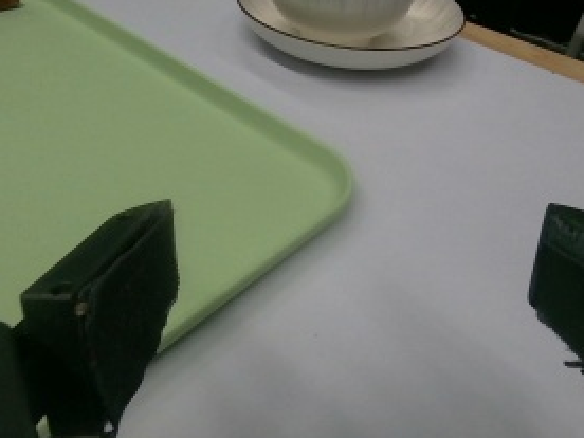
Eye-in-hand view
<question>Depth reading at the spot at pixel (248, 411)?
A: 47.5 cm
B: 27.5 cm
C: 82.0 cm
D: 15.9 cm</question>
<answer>D: 15.9 cm</answer>
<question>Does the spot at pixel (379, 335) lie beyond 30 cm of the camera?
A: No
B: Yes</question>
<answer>A: No</answer>
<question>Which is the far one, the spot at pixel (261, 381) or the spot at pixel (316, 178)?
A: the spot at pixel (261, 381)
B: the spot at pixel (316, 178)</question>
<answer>B: the spot at pixel (316, 178)</answer>
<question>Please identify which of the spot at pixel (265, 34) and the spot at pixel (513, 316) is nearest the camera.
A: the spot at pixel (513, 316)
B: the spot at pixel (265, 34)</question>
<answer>A: the spot at pixel (513, 316)</answer>
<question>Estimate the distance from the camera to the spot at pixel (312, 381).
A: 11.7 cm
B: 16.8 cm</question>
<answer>B: 16.8 cm</answer>
